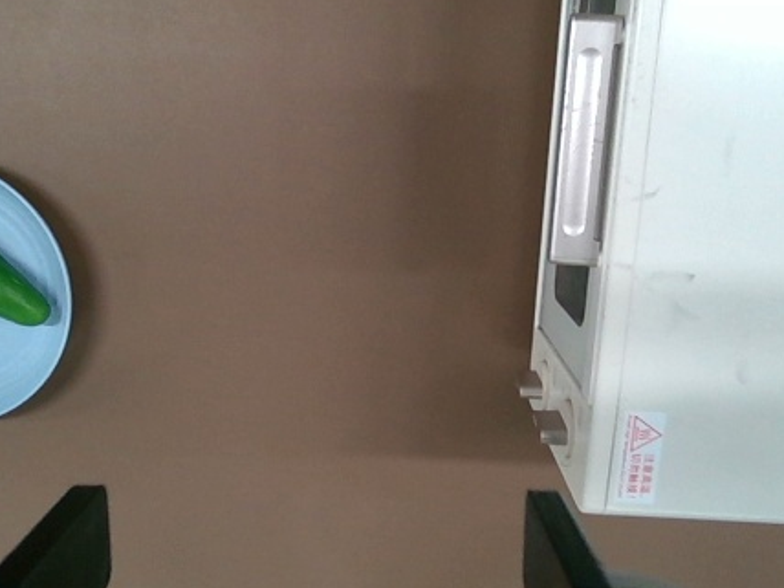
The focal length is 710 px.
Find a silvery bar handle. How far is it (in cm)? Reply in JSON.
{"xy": [596, 35], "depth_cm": 36.8}
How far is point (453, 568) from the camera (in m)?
0.64
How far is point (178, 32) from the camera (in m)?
0.55
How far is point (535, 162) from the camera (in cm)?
56.8
